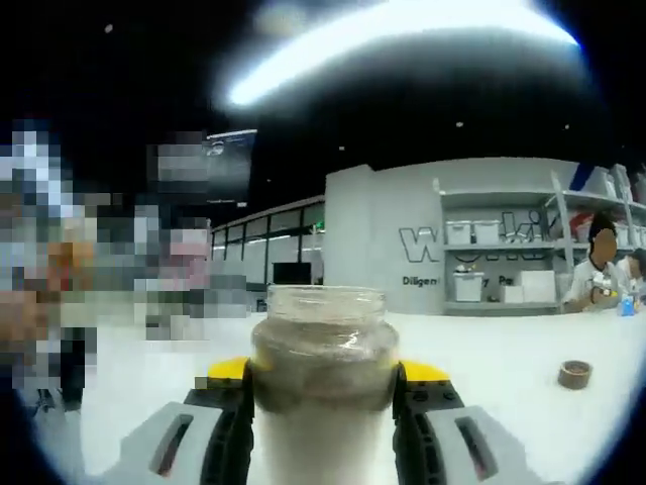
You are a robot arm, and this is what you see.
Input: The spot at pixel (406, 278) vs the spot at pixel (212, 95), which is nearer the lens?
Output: spot at pixel (212, 95)
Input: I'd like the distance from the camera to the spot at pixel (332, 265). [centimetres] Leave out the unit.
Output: 297
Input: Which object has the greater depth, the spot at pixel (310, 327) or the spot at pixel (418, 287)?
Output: spot at pixel (418, 287)
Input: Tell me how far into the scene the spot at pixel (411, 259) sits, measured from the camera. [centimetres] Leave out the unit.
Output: 258
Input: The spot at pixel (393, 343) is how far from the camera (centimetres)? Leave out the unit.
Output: 9
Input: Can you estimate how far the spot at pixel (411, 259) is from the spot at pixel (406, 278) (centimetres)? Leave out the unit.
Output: 25
